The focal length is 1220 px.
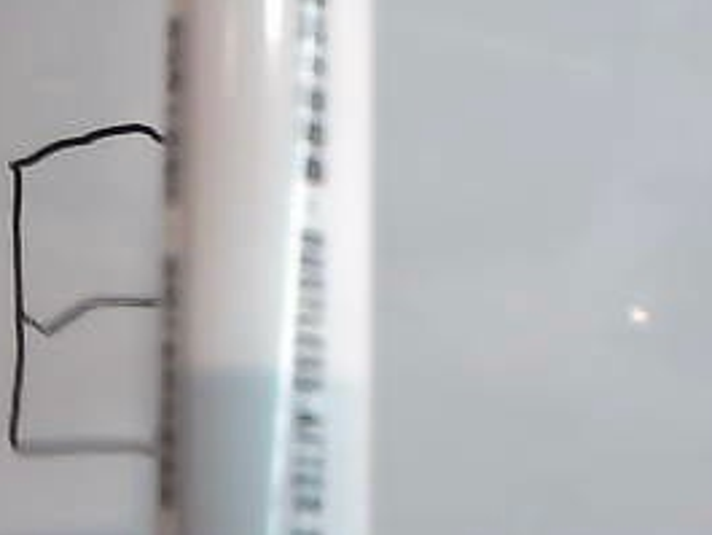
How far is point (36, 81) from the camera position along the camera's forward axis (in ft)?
1.065

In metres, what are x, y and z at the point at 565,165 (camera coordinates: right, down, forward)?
(0.052, -0.025, 0.302)

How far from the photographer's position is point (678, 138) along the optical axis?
0.292 meters

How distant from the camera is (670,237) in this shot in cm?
30.6

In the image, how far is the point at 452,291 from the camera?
0.328m

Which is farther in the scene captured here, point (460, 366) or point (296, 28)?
point (460, 366)

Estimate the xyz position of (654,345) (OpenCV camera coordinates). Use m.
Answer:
(0.079, 0.021, 0.323)

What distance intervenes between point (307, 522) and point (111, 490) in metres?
0.325

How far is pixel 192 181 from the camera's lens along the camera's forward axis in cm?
8.4

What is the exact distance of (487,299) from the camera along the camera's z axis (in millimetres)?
327

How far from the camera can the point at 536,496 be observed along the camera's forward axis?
0.357m

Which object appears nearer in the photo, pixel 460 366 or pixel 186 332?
pixel 186 332

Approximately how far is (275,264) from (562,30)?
0.216 metres

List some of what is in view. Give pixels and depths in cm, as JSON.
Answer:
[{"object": "marker pen", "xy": [267, 157], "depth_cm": 8.3}]

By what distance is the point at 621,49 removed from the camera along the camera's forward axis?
11.17 inches

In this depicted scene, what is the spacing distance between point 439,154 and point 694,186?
0.064 metres
